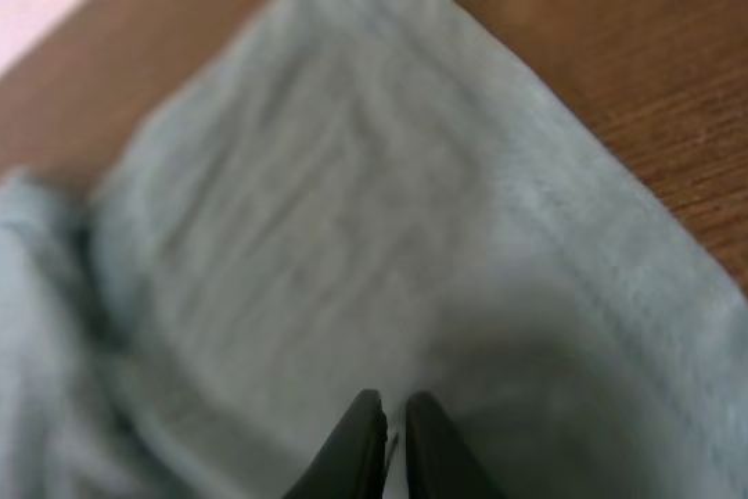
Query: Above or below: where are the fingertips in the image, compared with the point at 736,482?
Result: above
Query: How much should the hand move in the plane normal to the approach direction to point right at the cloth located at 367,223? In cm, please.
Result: left: 1, up: 3
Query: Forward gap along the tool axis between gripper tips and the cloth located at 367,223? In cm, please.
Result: 4
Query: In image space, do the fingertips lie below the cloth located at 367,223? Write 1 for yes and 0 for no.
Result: 1
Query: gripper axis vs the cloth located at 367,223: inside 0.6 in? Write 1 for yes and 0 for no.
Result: 0
